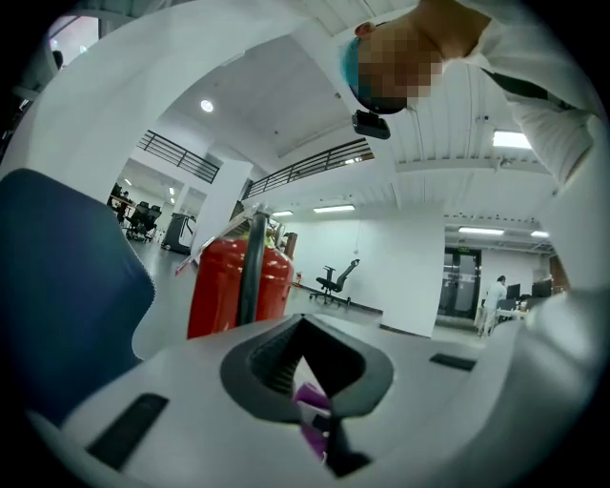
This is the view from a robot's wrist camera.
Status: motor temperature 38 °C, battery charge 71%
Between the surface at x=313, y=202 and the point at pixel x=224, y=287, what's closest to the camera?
The point at pixel x=224, y=287
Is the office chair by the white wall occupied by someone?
No, it's empty.
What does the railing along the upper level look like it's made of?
It looks like it's made of dark painted metal.
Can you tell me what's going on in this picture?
A fisheye view of a bright white office with an upper railing shows a red cylindrical object near a dark gripper, an office chair, a person leaning in from above and another person by some desks in the background.
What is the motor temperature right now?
The motor temperature is 38 °C.
